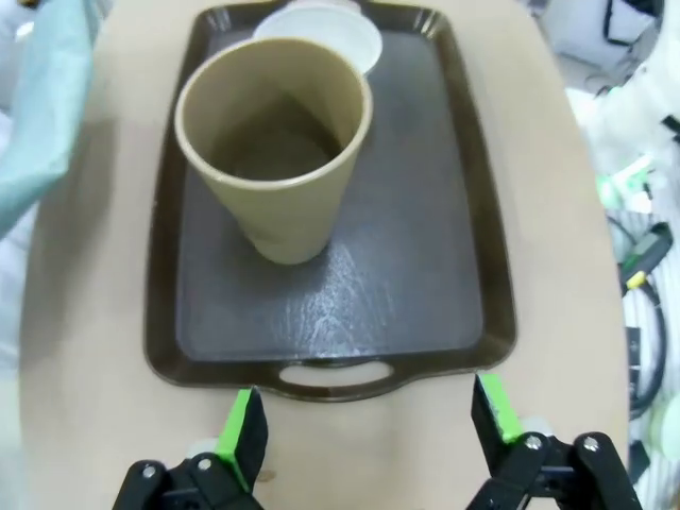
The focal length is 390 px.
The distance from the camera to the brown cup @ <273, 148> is 254 mm.
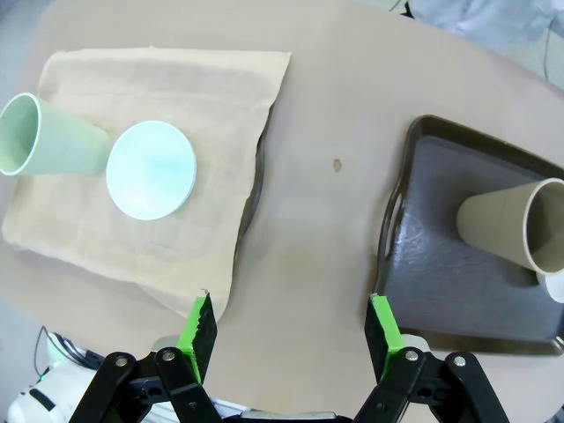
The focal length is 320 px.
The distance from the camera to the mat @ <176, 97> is 385 mm.
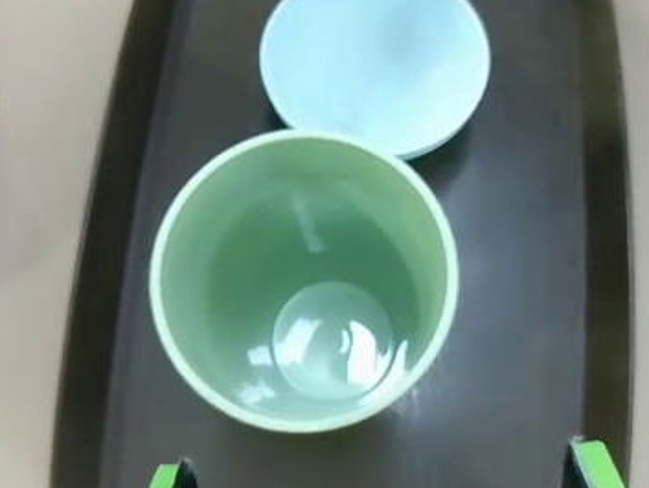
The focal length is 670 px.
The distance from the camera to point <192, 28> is 399 mm.
